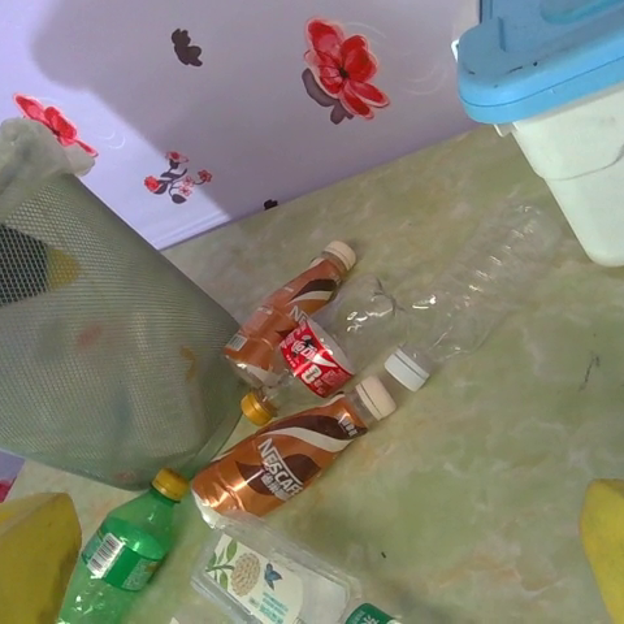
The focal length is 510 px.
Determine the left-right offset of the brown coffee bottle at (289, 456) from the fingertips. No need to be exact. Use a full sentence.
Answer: The side-to-side move that centers the gripper on the brown coffee bottle at (289, 456) is 0.02 m to the left.
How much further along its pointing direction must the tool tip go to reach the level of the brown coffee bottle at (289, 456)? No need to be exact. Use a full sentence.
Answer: The remaining forward travel before the fingers are even with the brown coffee bottle at (289, 456) is 0.22 m.
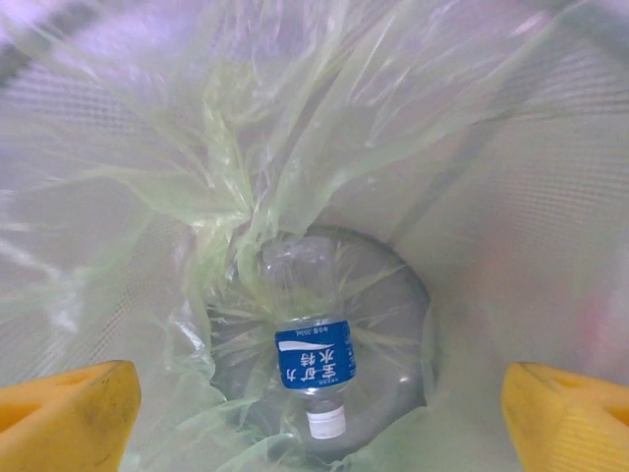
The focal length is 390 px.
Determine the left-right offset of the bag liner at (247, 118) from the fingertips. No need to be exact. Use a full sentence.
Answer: The side-to-side move that centers the gripper on the bag liner at (247, 118) is 0.03 m to the left.
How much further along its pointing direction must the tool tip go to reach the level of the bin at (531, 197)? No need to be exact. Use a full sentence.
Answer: The remaining forward travel before the fingers are even with the bin at (531, 197) is 0.09 m.
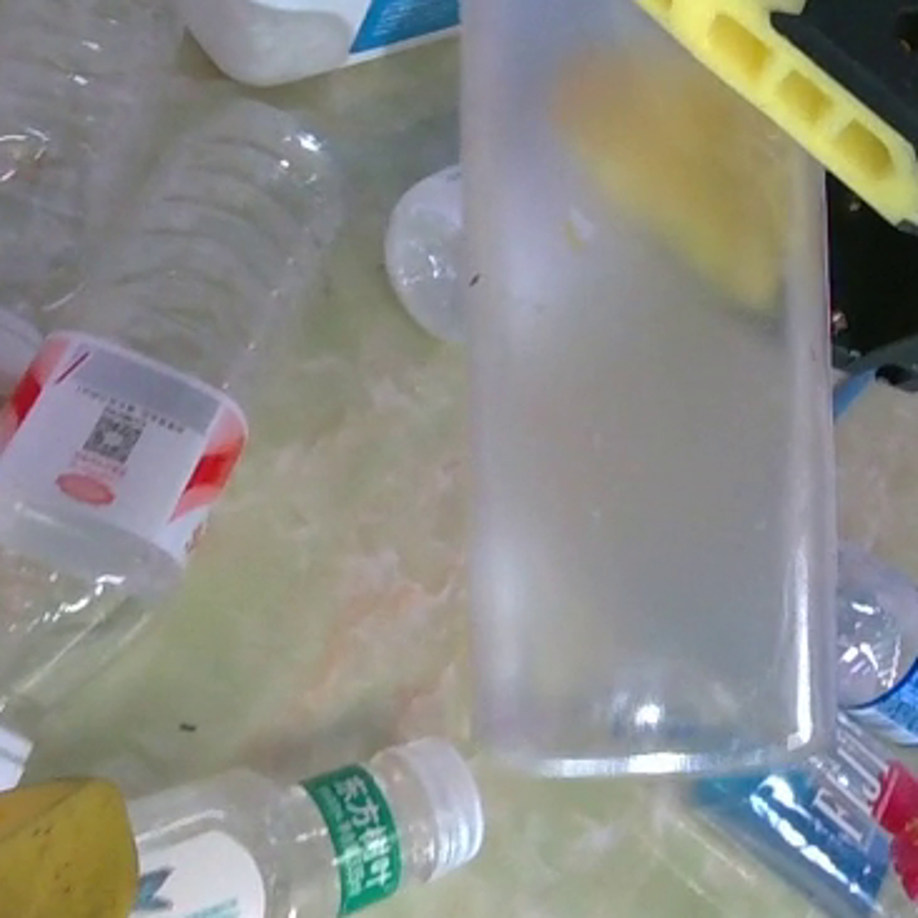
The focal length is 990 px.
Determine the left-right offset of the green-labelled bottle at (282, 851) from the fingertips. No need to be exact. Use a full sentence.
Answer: The side-to-side move that centers the gripper on the green-labelled bottle at (282, 851) is 0.09 m to the left.
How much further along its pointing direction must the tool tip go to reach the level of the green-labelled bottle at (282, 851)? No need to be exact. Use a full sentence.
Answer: The remaining forward travel before the fingers are even with the green-labelled bottle at (282, 851) is 0.10 m.
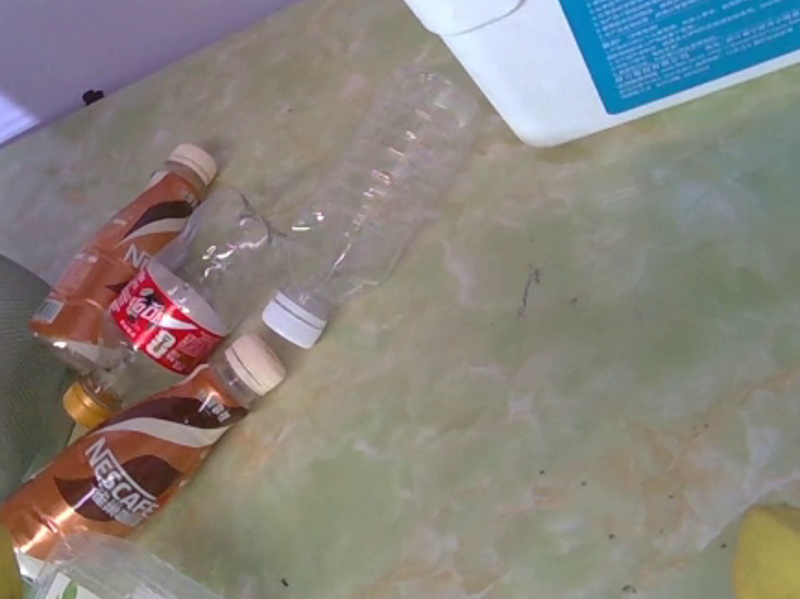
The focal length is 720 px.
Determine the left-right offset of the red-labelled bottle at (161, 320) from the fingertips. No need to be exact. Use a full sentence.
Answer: The side-to-side move that centers the gripper on the red-labelled bottle at (161, 320) is 0.11 m to the left.
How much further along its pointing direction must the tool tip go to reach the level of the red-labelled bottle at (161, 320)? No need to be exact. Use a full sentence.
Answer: The remaining forward travel before the fingers are even with the red-labelled bottle at (161, 320) is 0.27 m.
